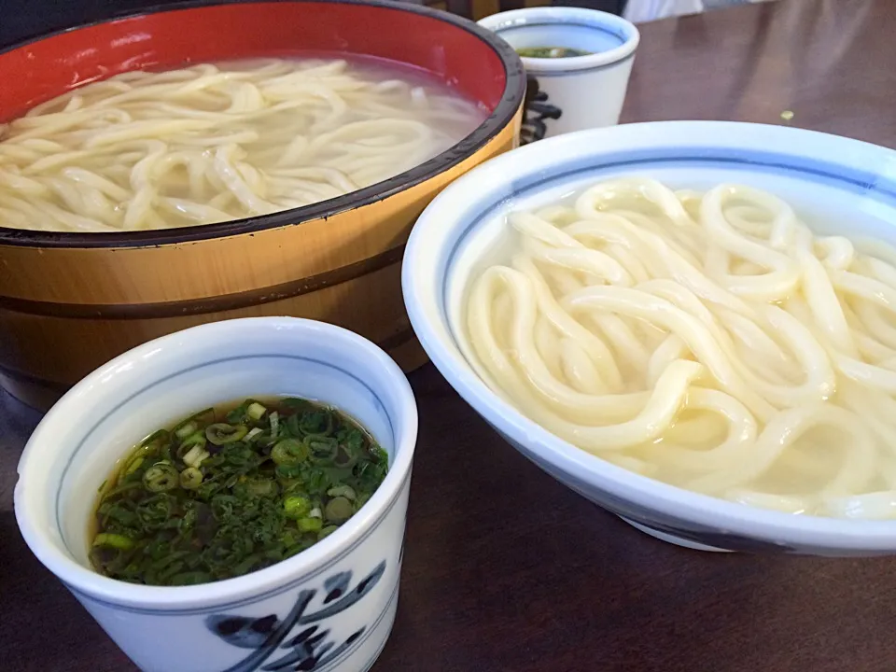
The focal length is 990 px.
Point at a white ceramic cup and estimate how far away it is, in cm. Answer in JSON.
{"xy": [574, 75], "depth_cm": 41.6}
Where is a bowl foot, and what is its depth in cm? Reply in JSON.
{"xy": [673, 538], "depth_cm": 28.0}
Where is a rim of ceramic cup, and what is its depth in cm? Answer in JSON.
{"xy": [244, 583], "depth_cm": 21.5}
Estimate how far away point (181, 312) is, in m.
0.29
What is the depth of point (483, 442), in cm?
32.4
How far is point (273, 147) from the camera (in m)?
0.43
